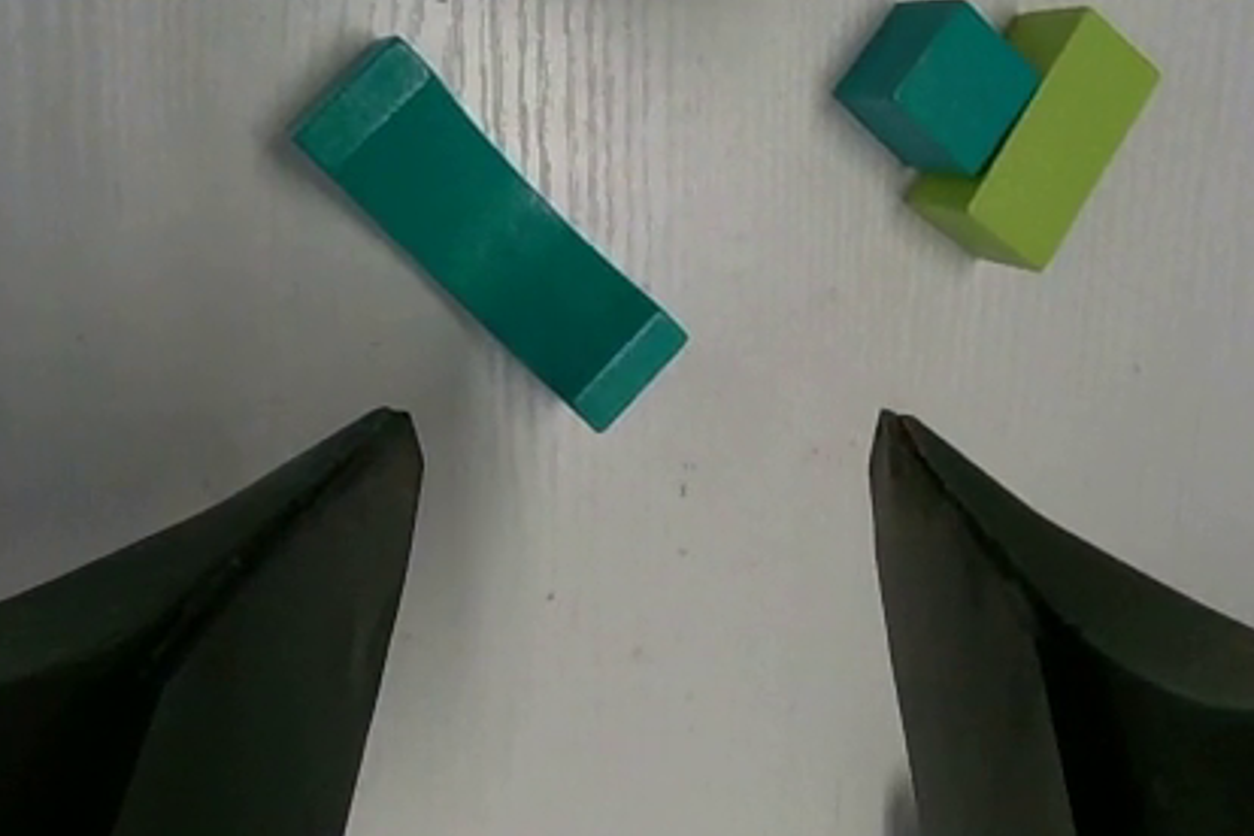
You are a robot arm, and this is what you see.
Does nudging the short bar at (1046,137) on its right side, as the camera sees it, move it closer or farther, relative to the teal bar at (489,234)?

closer

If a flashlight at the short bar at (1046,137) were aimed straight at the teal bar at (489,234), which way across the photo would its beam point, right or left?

left

